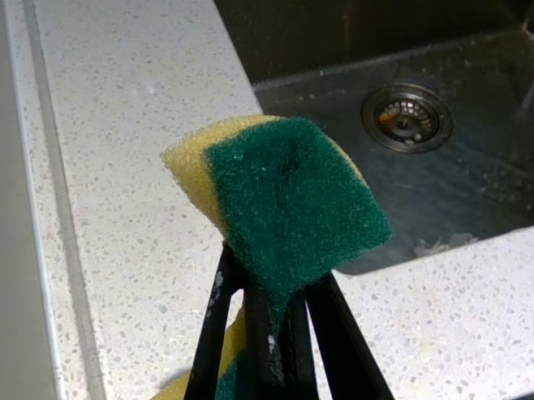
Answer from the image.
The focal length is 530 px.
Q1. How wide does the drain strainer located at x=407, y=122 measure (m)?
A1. ~0.116m

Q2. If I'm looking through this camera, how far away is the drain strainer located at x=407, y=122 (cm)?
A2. ~66.9cm

